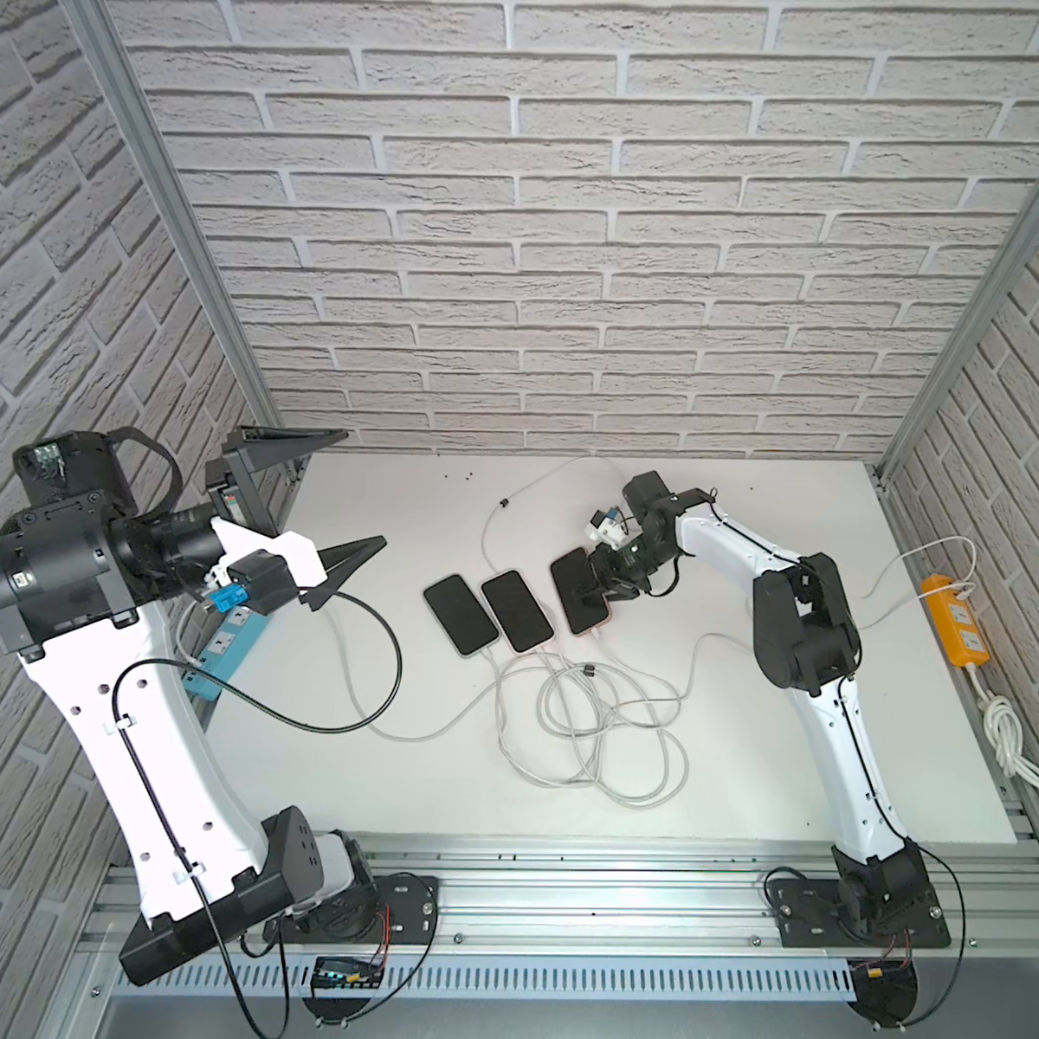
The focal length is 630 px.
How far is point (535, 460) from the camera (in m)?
1.231
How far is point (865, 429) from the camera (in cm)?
119.4
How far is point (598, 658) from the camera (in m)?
0.969
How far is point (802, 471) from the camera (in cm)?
123.8
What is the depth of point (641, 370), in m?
1.092
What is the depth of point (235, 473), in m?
0.419
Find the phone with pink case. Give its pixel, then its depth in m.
(512, 603), 1.018 m
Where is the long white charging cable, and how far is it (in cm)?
(618, 732), 88.8 cm
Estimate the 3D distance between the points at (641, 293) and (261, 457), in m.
0.723
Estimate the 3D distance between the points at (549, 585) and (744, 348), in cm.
51.8
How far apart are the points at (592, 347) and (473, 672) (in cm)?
56.5
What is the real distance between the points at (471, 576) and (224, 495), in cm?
64.9
